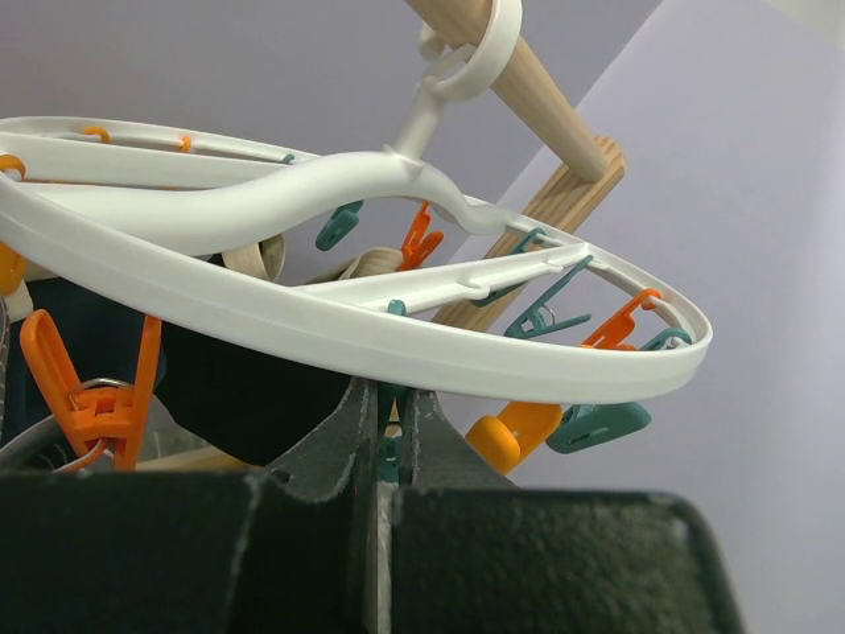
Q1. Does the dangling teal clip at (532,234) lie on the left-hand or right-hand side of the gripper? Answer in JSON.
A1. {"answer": "right"}

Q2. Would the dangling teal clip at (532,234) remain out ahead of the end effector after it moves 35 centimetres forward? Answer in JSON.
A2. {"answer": false}

